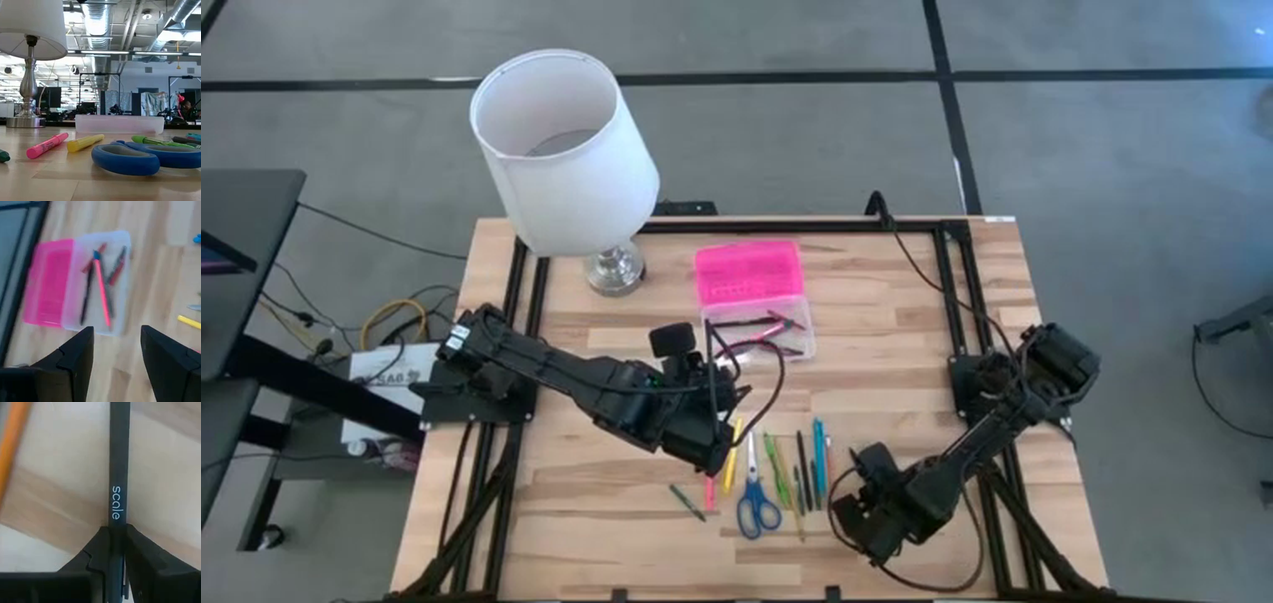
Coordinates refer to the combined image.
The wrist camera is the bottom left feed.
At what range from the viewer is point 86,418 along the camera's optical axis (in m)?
0.09

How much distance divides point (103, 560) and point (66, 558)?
4.4 centimetres

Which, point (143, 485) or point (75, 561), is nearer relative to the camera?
point (75, 561)

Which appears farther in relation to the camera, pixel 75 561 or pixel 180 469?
pixel 180 469

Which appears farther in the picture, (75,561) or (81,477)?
(81,477)

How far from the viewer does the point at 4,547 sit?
0.10m

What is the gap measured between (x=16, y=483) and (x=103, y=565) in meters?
0.06

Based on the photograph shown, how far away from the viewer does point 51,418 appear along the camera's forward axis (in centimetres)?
8.4

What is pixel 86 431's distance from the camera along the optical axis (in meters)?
0.09

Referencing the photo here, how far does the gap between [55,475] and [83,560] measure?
0.05 meters

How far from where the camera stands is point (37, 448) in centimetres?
8.7

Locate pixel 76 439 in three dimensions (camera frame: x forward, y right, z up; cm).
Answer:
(8.7, -1.1, 3.0)

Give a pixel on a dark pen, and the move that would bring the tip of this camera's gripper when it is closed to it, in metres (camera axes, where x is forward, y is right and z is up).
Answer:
(119,485), offset (-0.017, 0.001, 0.028)

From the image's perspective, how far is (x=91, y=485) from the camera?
0.306ft

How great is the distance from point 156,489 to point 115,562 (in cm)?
4.4

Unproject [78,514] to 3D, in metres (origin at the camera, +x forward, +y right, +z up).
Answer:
(0.097, -0.012, -0.006)

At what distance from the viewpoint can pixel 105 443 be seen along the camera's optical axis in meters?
0.09

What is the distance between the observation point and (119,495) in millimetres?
93
